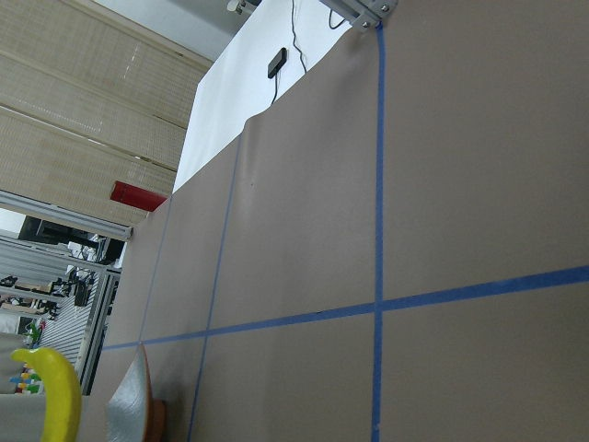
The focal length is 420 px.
I'd like the distance from the camera to the point at [110, 351]. Use a full sentence.
Answer:
As far as I can tell, the point at [110, 351] is 48.4 in from the camera.
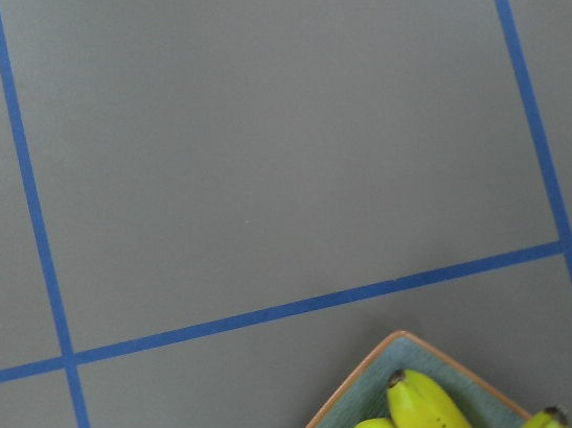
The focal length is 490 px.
I'd like the distance from the camera to the point at [244, 410]. Use a full sentence.
Answer:
As far as I can tell, the point at [244, 410] is 15.2 in from the camera.
